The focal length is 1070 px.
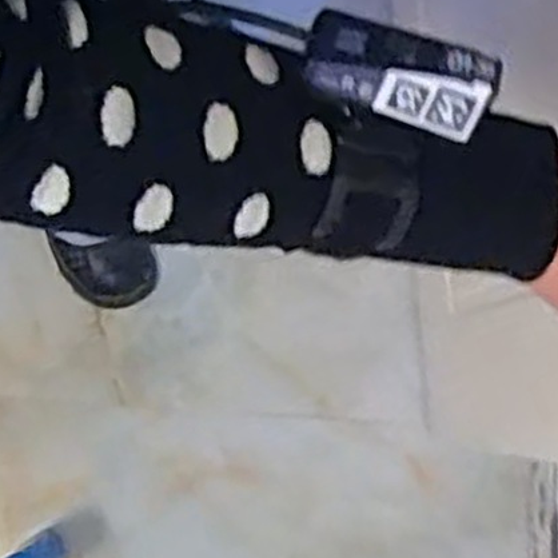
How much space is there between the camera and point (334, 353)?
1323mm

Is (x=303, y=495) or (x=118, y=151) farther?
(x=303, y=495)

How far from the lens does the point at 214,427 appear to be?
1.308 metres

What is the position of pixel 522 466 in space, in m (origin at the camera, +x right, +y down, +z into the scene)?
(0.285, 0.219, 1.320)

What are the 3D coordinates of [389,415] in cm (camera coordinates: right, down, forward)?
(12.9, 16.1, 131.3)

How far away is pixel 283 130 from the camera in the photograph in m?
0.397

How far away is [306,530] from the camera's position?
1305mm

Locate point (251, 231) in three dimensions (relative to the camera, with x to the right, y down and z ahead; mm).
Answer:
(-11, -18, 410)

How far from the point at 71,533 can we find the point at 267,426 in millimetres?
268

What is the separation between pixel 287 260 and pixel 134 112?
3.267 feet

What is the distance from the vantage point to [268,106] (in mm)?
398

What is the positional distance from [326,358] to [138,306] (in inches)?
9.38

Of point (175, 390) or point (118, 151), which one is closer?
point (118, 151)

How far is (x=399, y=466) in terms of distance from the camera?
129.6cm

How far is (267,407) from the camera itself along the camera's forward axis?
1.307m

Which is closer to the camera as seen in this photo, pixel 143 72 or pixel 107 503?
pixel 143 72

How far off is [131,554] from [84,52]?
1.027m

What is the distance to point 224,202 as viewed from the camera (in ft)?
1.301

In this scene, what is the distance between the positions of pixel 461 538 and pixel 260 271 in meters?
0.387

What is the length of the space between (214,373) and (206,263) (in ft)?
0.440

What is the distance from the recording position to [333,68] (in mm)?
386
